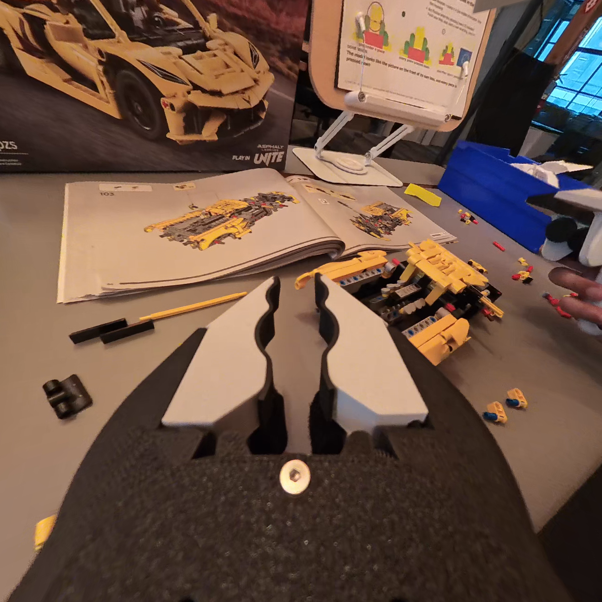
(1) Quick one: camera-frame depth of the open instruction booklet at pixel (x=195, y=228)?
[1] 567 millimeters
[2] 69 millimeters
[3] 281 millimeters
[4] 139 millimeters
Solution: 3
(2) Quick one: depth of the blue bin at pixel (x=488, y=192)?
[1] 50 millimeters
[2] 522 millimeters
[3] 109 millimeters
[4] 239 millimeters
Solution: 2
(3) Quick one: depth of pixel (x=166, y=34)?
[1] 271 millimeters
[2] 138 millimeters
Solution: 1
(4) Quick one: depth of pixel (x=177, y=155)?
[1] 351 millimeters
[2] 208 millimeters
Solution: 1
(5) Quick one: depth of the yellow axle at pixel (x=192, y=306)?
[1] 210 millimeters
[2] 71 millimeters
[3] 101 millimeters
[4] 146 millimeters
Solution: 1
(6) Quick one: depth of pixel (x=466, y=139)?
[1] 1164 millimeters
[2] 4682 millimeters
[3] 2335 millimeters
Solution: 1
